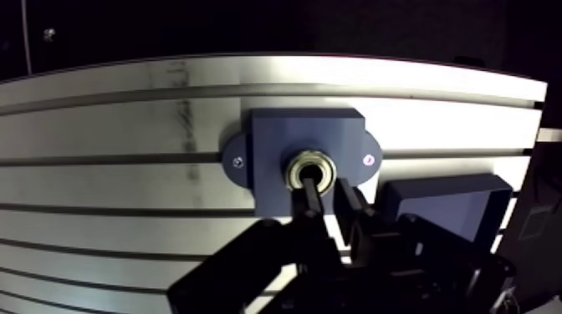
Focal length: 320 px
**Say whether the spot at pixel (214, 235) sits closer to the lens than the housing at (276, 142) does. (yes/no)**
No

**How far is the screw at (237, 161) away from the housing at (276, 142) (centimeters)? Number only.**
3.6

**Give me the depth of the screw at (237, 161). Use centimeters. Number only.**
22.9

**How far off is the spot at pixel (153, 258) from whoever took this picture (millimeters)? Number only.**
279

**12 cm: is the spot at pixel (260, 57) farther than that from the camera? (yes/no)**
Yes

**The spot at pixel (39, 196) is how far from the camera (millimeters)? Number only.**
245

